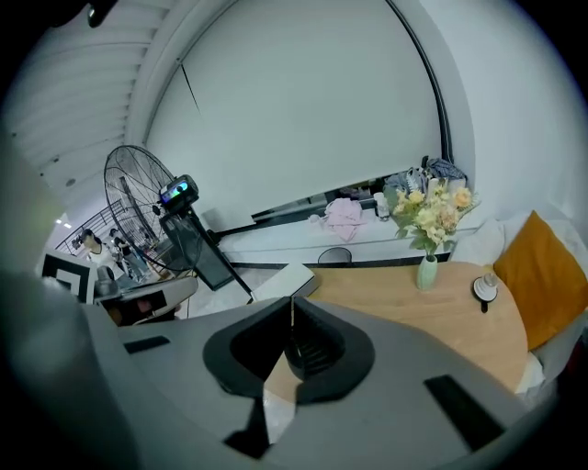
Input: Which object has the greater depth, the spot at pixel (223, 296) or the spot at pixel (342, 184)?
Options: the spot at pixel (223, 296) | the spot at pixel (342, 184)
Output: the spot at pixel (223, 296)
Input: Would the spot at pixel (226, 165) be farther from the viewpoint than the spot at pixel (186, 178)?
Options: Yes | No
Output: Yes
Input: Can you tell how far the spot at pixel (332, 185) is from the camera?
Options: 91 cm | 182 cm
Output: 91 cm
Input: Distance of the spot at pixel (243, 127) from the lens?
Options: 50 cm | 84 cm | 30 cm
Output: 84 cm
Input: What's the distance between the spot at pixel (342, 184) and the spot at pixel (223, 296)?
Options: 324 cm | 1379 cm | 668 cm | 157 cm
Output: 157 cm
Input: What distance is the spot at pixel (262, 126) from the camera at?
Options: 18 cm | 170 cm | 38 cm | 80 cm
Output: 80 cm
